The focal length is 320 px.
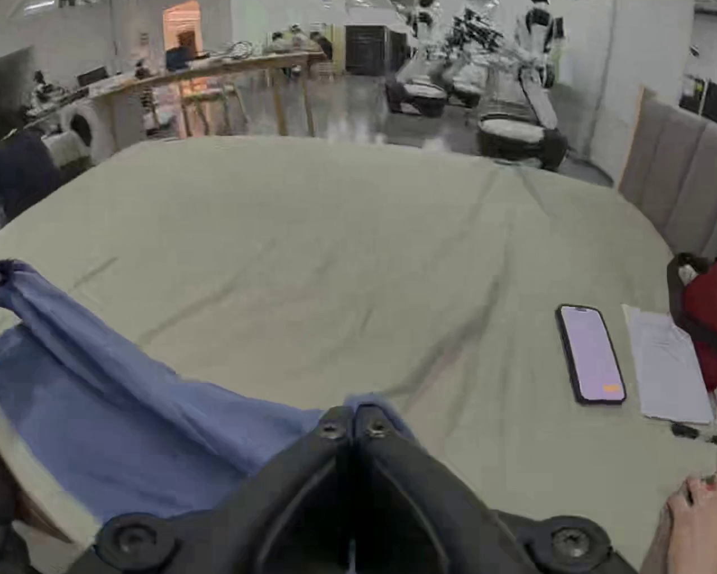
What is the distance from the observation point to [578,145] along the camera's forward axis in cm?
255.6

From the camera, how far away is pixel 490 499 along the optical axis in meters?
0.236

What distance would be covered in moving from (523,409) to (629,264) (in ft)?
1.482

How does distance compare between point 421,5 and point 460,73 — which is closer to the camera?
point 421,5

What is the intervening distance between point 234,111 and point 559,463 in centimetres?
357.0

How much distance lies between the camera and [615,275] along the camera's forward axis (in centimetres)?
47.0

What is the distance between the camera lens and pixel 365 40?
6.074m

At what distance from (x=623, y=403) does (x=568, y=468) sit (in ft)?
0.434

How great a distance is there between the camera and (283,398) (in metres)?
0.314

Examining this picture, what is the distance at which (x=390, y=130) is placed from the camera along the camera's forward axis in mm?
2846

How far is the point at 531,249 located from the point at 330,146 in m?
0.699

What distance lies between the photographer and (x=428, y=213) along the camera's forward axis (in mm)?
615

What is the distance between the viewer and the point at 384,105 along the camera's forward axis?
3608 mm

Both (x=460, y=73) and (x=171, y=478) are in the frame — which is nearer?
(x=171, y=478)

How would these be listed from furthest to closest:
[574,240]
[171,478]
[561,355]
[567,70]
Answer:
[567,70] → [574,240] → [561,355] → [171,478]

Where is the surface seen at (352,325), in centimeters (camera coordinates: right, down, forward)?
(-0.7, 4.8, 39.1)

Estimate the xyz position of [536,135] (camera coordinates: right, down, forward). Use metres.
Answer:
(1.283, -1.075, 1.879)

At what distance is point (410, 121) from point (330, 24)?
5.040 m

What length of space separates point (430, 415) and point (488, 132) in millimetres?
2334

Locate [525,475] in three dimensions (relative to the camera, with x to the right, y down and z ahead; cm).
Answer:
(16.3, 18.5, 24.9)

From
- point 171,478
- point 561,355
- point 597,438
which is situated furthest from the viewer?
point 561,355

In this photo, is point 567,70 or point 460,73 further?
point 460,73

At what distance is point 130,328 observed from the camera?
36.8 cm
